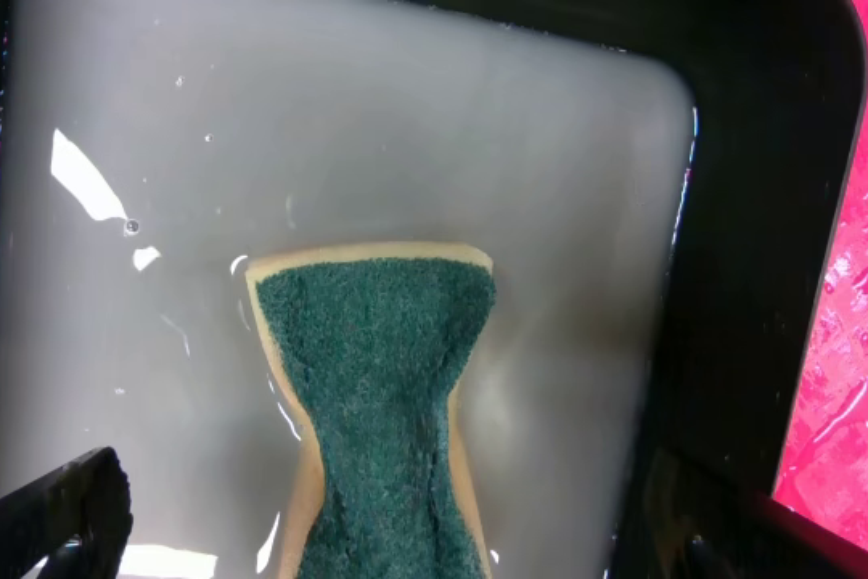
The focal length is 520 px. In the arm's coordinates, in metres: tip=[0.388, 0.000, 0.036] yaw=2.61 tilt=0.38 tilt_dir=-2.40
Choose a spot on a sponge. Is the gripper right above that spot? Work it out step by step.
Sponge: at (380, 386)
Spot straight below the gripper: (373, 438)
Offset right in the picture: about 0.001 m
Offset up in the picture: about 0.011 m
Picture right, in the arm's axes = (cos(yaw), sin(yaw)) = (cos(2.61), sin(2.61)) = (-0.862, 0.507)
Picture up, in the arm's axes = (-sin(yaw), cos(yaw)) = (-0.507, -0.862)
Move = offset right * picture right + offset up * picture up = 0.001 * (-0.862, 0.507) + 0.011 * (-0.507, -0.862) = (-0.006, -0.009) m
Target = tip + move = (0.388, 0.000) + (-0.006, -0.009) = (0.382, -0.009) m
Distance to move = sqrt((-0.006)^2 + (-0.009)^2) = 0.011 m
Lined up (within 0.02 m)? 0.011 < 0.02, so yes
